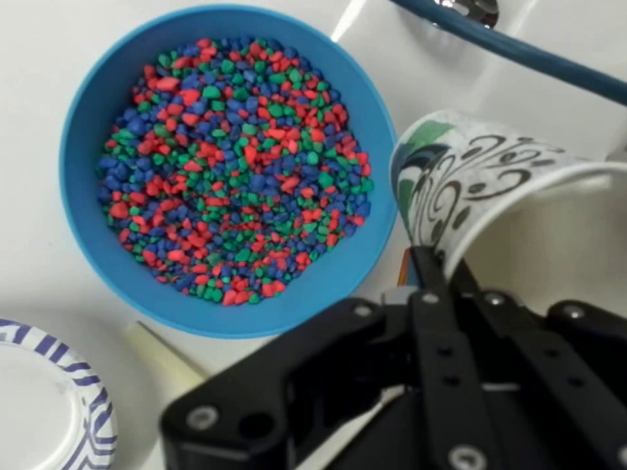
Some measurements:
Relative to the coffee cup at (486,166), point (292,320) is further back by 11.7 cm.
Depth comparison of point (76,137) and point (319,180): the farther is point (319,180).
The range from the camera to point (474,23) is 19.9 cm.
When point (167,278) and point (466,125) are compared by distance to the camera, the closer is point (466,125).
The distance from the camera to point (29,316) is 31.5 cm.
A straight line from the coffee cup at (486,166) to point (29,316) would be 29.3 cm long.
